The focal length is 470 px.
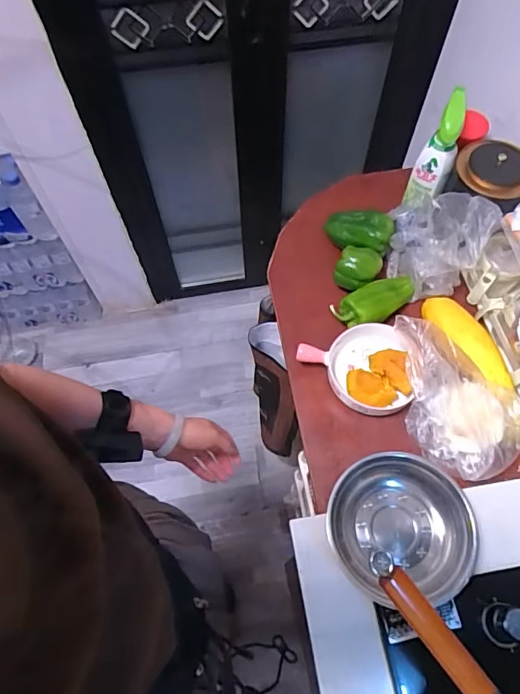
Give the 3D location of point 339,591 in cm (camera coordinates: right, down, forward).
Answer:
(10.9, 33.2, 64.4)

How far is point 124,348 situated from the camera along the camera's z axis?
1610mm

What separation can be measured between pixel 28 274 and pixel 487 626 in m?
1.342

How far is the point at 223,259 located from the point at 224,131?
1.645ft

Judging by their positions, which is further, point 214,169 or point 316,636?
point 214,169

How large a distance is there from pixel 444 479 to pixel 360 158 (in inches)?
35.54

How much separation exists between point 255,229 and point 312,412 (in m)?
0.799

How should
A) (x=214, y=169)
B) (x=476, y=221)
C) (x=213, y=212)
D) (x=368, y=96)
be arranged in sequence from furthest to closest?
(x=213, y=212), (x=214, y=169), (x=368, y=96), (x=476, y=221)

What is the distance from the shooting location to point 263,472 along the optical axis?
1.423 metres

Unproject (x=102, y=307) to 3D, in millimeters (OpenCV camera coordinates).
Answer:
(-535, -135, 1611)

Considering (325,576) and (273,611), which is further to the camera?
(273,611)

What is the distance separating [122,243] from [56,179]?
26.0cm

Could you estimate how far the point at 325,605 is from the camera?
64.1cm

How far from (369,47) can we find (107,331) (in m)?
1.150

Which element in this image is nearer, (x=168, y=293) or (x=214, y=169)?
(x=214, y=169)

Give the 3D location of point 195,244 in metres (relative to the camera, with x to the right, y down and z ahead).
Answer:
(-0.200, -0.315, 1.458)

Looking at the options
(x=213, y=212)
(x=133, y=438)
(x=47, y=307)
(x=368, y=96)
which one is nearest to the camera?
(x=133, y=438)

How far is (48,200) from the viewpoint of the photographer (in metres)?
1.162

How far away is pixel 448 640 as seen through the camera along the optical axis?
48.1cm

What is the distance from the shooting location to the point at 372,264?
80.7 centimetres

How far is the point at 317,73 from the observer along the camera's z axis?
99.2 cm

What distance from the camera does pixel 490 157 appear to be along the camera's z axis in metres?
0.786

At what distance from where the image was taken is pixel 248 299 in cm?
164.4
